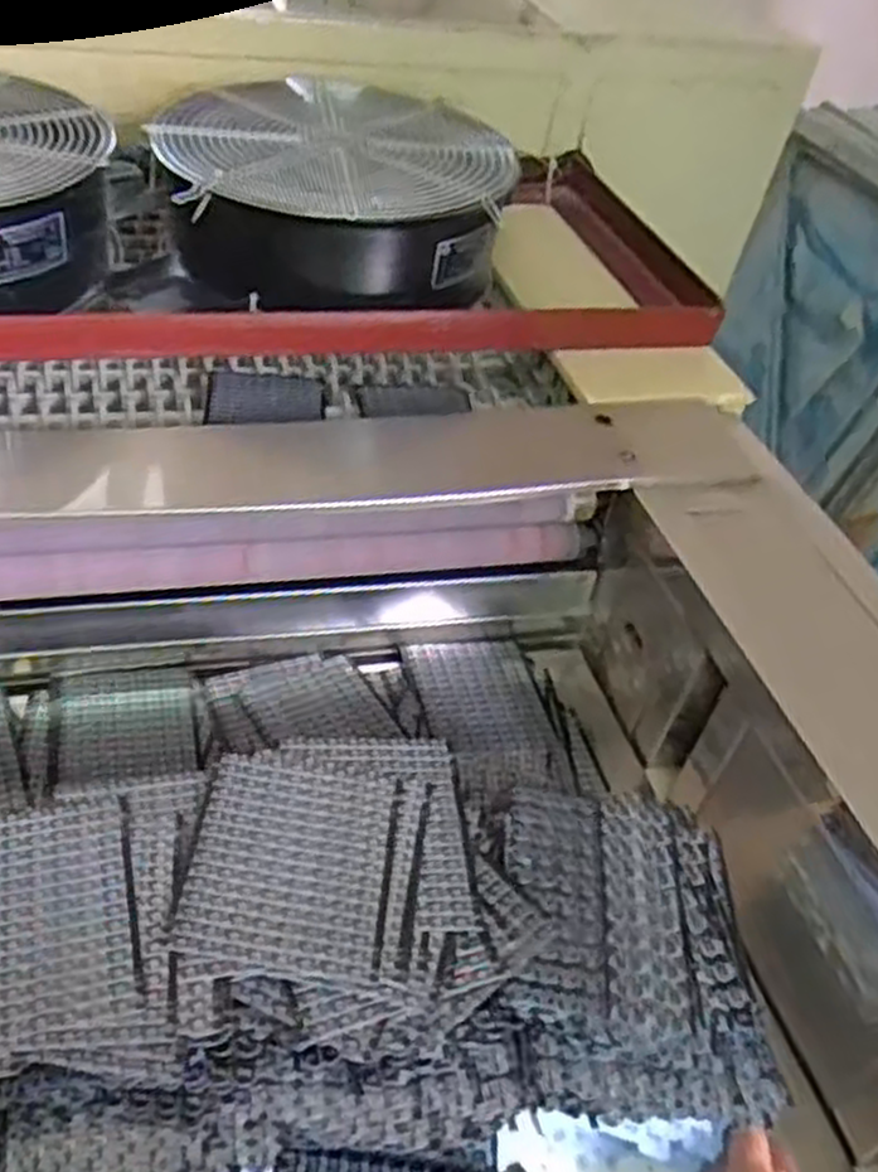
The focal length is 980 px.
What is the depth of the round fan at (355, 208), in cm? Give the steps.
Edge pixels: (163, 180), (520, 173)
Real span ≈ 32.4 cm
Apparent span = sqrt((520 - 163)^2 + (180 - 173)^2) = 357 px
Distance = focal length * real span / apparent span = 980 * 32.4 / 357 = 88.9 cm
